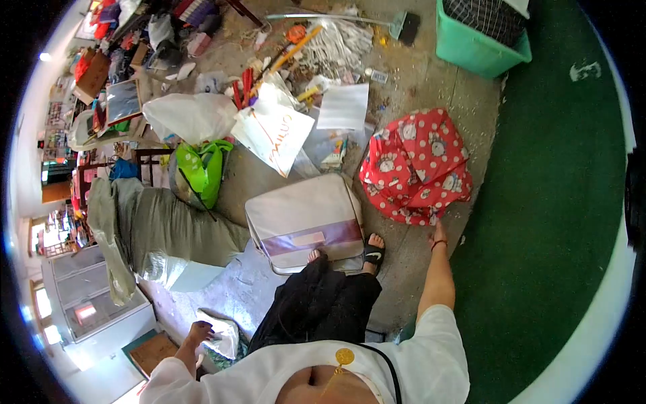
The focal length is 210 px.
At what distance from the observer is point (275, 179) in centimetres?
129.4

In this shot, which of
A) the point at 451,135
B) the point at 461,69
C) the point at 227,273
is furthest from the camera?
the point at 227,273

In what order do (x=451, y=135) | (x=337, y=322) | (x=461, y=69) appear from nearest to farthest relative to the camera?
(x=337, y=322), (x=451, y=135), (x=461, y=69)

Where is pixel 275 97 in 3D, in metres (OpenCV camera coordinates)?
(-0.275, -0.573, 1.031)

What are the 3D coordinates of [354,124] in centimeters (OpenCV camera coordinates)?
(14.9, -38.4, 99.6)

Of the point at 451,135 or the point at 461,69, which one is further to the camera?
the point at 461,69

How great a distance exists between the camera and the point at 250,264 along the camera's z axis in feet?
4.467

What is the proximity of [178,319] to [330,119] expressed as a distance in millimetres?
2997

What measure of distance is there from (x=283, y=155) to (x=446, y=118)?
86.2 cm

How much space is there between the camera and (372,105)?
102.1cm

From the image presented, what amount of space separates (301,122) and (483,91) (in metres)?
1.139

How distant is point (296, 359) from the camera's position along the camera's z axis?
0.217 m

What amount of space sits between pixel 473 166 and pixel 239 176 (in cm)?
144.0

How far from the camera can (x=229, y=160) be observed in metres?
1.289

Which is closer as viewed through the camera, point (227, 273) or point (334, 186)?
point (334, 186)

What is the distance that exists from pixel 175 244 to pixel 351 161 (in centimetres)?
112.4

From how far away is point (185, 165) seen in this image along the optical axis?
109.2 centimetres

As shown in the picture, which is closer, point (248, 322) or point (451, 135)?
point (451, 135)

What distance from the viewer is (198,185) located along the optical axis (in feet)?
3.462

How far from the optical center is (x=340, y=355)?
174 mm

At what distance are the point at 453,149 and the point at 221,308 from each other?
82.54 inches

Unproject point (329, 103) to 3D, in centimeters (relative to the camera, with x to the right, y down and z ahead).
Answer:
(2.5, -52.2, 103.3)

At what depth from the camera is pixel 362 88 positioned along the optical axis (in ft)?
3.194
